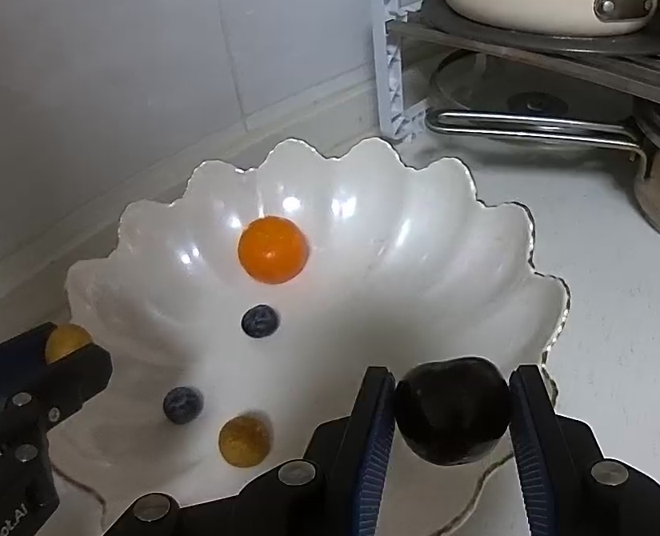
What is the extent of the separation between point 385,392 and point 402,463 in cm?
12.9

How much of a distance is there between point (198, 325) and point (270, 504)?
0.253 metres

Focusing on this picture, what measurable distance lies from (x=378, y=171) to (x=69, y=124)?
0.234 m

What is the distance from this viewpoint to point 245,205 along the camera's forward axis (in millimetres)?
342

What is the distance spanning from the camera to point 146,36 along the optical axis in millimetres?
321

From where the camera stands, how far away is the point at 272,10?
1.208ft

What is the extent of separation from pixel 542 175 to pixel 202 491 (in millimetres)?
349

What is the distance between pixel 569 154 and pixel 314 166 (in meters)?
0.237

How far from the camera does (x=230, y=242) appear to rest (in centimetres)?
34.1

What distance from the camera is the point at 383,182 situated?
325 millimetres

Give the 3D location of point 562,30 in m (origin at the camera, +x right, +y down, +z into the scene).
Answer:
(0.147, -0.159, 0.273)

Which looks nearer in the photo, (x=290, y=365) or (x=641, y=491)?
(x=641, y=491)

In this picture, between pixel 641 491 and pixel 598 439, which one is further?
pixel 598 439

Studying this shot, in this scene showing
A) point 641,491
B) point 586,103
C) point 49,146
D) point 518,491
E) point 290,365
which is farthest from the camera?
point 586,103

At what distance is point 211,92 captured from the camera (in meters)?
0.379

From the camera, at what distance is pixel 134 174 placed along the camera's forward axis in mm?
374

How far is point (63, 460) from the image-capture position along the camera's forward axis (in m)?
0.194

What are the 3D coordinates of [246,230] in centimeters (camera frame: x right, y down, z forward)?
(-5.6, -2.4, 32.3)

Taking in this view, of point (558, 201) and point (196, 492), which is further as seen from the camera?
point (558, 201)

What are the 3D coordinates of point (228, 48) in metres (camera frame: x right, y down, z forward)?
(-0.090, -0.173, 0.366)

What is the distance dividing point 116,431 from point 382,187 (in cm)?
22.6

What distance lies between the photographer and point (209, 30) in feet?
1.138

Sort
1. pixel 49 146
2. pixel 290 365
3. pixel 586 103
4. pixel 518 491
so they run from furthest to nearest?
pixel 586 103 > pixel 49 146 > pixel 290 365 > pixel 518 491
